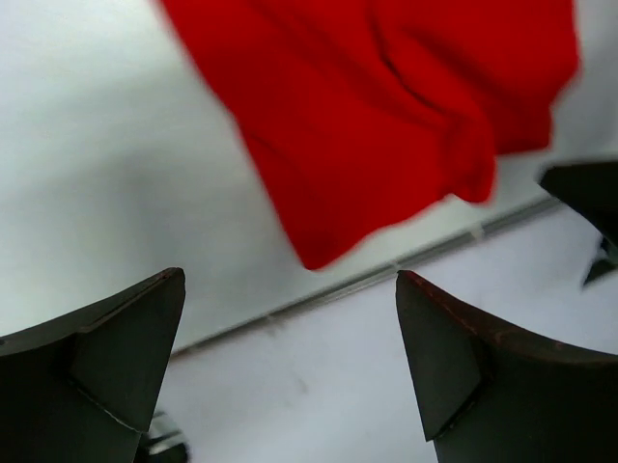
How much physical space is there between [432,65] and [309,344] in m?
0.198

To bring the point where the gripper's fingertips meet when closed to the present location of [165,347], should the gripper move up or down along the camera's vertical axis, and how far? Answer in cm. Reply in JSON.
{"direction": "down", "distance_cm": 2.2}

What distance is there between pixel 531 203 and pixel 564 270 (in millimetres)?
109

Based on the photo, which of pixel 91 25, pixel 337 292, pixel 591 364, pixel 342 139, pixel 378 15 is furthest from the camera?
pixel 337 292

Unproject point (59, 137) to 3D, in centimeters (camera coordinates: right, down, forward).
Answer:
(-10.2, -4.1, 15.7)

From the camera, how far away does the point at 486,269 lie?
0.987ft

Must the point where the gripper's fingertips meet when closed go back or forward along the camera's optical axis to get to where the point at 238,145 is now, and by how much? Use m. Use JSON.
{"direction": "forward", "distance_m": 0.036}

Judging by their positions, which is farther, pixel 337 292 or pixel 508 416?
pixel 337 292

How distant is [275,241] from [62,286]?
0.114 metres

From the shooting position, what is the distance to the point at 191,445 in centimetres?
29.6

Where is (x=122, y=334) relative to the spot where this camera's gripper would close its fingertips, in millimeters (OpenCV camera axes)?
(-42, 10, -50)

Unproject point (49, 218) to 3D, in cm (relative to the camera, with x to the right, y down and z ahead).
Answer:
(-11.6, -0.8, 17.3)

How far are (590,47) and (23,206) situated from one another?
316mm

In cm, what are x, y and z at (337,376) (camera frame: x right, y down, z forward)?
(3.0, 11.7, 31.2)

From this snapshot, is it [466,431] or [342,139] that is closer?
[466,431]

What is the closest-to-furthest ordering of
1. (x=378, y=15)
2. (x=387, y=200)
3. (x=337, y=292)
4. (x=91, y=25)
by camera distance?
(x=91, y=25) < (x=378, y=15) < (x=387, y=200) < (x=337, y=292)

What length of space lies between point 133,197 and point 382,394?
286 mm

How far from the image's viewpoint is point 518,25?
0.185 m

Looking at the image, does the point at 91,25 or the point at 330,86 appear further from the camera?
the point at 330,86

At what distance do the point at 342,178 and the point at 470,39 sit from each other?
91 mm

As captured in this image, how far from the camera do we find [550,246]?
0.314 m

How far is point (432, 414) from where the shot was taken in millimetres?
106

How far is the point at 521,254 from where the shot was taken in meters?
0.306

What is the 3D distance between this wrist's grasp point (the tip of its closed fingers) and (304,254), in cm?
7.5

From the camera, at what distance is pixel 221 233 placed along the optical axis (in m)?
0.208

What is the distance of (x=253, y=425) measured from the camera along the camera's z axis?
31.0 centimetres

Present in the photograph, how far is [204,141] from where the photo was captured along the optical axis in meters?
0.178
